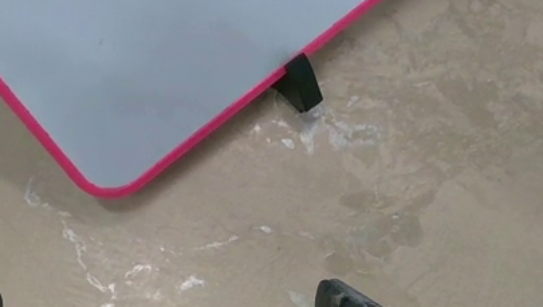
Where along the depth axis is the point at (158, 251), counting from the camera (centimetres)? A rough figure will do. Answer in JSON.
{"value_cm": 32}
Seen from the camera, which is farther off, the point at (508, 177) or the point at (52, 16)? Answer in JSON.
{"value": "point at (508, 177)"}
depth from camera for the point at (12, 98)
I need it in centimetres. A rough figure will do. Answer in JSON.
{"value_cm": 26}
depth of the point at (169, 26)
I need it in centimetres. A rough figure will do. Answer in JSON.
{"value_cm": 29}
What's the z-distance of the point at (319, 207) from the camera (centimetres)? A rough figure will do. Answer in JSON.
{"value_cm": 33}
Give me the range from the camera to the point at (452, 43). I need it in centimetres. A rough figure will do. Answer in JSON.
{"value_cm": 37}
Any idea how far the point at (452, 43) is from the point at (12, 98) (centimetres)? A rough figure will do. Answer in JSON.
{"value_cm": 26}
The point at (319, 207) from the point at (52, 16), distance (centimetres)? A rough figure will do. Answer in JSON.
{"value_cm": 17}
